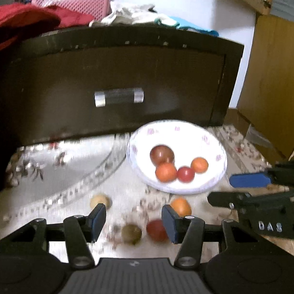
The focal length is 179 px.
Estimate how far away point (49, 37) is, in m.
0.204
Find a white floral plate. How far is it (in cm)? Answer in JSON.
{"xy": [211, 141], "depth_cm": 32.4}
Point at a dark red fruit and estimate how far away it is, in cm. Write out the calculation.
Position in the image: (161, 154)
Edge pixels: (150, 157), (173, 152)
Span in pixels = sqrt((173 - 150)^2 + (157 - 152)^2) = 24 px
True span: about 3.9 cm
Distance = focal length * true span / span in pixels = 179 * 3.9 / 24 = 29.1 cm
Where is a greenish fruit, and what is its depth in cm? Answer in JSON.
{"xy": [131, 233], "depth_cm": 21.3}
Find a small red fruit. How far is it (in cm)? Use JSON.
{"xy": [185, 174], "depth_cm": 27.0}
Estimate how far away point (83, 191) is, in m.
0.278
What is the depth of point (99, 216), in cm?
12.3
